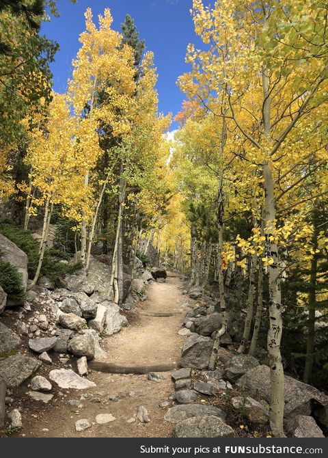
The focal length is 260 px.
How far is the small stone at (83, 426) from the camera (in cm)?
533.6
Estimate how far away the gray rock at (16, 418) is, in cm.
494.7
